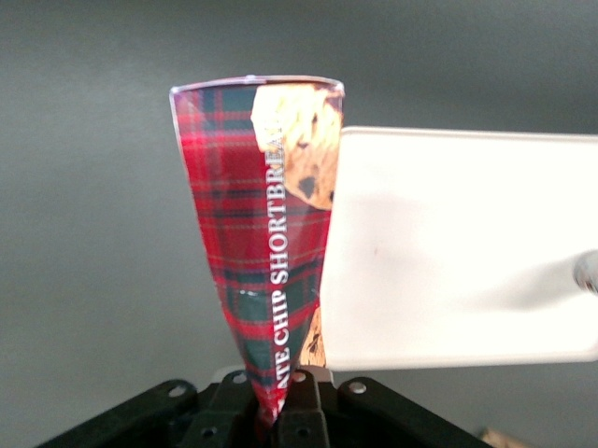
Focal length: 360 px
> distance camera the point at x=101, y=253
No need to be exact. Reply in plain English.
It's roughly 0.37 meters from the lens.
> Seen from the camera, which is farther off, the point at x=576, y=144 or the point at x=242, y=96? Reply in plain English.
Probably the point at x=576, y=144.
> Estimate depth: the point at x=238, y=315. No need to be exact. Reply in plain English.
Roughly 0.11 meters from the viewpoint.
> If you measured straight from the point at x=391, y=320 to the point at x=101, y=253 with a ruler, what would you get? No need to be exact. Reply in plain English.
My estimate is 0.32 meters.
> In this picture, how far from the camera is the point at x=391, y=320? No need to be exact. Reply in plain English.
Roughly 0.42 meters from the viewpoint.
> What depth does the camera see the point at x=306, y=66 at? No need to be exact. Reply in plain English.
0.35 meters, roughly.
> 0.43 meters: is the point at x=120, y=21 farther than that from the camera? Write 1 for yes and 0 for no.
0
